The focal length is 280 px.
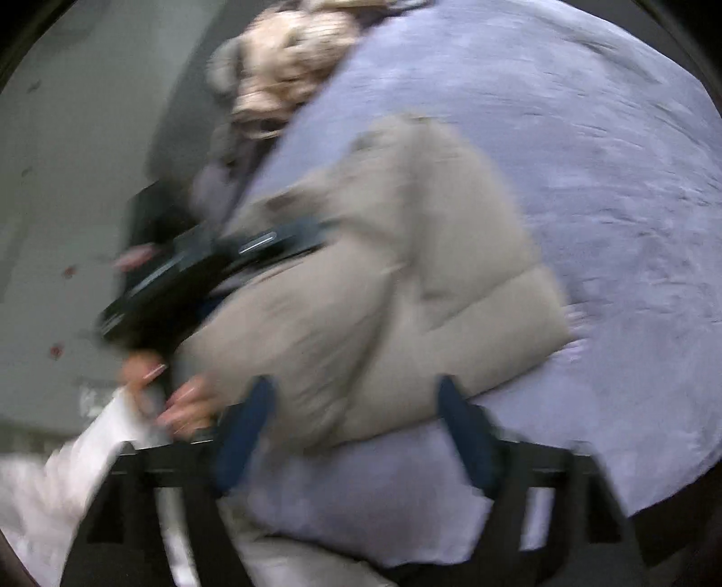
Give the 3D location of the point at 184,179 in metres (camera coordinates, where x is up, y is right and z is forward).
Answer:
(0.899, -1.214, 1.549)

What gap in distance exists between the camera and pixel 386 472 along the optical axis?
0.23m

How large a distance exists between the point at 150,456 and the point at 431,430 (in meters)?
0.20

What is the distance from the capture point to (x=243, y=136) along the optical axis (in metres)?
0.62

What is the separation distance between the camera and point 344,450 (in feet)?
0.90

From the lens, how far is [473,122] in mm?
239

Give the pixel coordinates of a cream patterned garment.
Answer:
(280, 68)

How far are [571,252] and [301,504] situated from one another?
1.419 ft

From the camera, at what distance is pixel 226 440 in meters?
0.07

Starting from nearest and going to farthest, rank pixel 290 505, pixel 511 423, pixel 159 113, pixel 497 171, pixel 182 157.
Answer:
pixel 511 423, pixel 497 171, pixel 290 505, pixel 159 113, pixel 182 157

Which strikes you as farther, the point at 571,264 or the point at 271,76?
the point at 271,76

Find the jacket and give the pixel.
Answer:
(384, 271)

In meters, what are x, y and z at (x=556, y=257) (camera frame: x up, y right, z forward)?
(0.038, 0.159, 0.174)

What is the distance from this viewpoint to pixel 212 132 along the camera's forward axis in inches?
52.41

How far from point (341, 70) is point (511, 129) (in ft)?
1.65

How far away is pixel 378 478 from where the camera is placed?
0.776ft

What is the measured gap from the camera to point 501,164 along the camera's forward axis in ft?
0.70

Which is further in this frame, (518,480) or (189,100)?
(189,100)

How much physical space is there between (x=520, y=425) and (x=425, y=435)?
8.3cm
